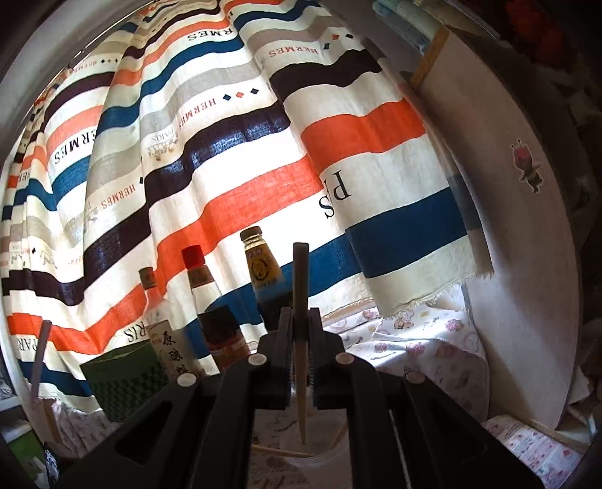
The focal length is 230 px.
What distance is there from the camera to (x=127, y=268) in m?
0.363

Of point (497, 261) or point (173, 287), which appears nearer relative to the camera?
point (497, 261)

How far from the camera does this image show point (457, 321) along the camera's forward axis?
0.286 meters

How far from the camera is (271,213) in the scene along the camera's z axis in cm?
34.3

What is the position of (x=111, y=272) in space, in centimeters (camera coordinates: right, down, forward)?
(-36.6, 3.6, 33.6)

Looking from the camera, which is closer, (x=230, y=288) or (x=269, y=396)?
(x=269, y=396)

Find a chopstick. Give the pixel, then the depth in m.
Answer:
(301, 271), 0.105 m

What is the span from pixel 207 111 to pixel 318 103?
20.4 cm

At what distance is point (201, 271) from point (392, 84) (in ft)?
1.310

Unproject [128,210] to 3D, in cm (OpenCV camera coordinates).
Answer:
(-34.9, -8.9, 37.0)

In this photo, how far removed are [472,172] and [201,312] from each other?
0.415 metres

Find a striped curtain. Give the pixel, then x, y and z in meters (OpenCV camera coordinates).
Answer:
(226, 169), at (-0.115, -0.133, 0.333)

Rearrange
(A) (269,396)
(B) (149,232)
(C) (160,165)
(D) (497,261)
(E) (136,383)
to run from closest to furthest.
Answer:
(A) (269,396), (D) (497,261), (E) (136,383), (C) (160,165), (B) (149,232)

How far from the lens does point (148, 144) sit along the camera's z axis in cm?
33.9

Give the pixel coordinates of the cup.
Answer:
(327,457)

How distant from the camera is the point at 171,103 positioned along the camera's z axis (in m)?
0.339

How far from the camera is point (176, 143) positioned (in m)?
0.357

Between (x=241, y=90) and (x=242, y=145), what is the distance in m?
0.133

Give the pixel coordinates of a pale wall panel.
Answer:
[508,226]

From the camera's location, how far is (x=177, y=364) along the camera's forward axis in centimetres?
30.5

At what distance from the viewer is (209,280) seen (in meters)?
0.329
